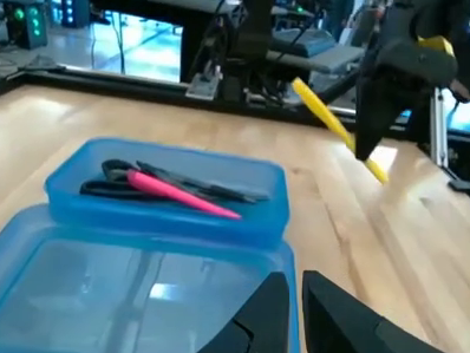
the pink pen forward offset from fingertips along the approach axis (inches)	11.2
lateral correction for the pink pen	left
